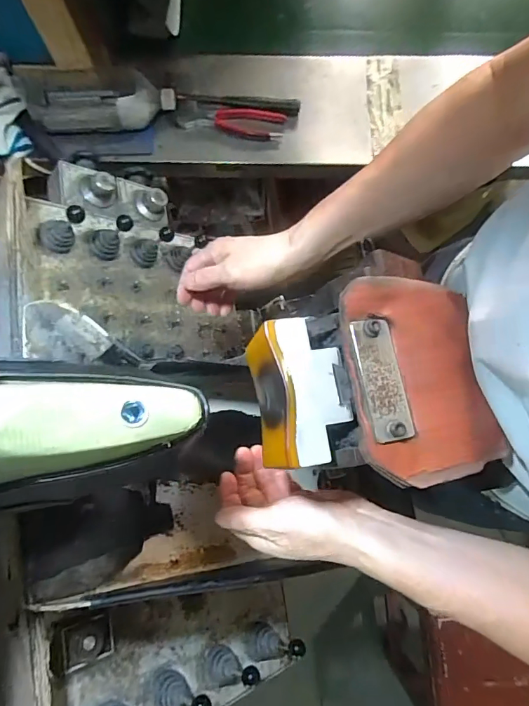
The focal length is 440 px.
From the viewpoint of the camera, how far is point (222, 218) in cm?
109.4

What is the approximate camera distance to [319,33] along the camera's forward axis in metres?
0.868

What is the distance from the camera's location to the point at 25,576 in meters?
0.364

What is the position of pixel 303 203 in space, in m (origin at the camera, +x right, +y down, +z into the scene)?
(0.098, -0.374, 1.101)

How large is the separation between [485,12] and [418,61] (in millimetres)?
247

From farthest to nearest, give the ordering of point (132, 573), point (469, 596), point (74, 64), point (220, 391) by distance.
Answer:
point (74, 64), point (220, 391), point (132, 573), point (469, 596)

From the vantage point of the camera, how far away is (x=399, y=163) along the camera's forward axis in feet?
1.285

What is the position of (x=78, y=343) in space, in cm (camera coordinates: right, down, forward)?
(-18.5, -0.9, 43.7)

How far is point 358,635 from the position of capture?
4.028 feet

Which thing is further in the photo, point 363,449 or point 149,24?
point 149,24

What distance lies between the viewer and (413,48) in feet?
2.910

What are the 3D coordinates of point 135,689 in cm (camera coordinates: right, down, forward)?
(-14.3, 37.1, 48.3)

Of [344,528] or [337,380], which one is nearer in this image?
[337,380]

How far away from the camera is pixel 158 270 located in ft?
2.185

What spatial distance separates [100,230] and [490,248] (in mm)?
484

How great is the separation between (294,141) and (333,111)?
0.093 meters

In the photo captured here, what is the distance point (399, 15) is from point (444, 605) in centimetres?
104.0

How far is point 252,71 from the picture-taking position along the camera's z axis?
2.583ft

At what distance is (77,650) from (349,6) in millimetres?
1111

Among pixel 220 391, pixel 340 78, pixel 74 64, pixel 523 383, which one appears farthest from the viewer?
pixel 340 78

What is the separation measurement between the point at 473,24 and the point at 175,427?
1.083 m

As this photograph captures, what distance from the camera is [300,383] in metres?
0.300
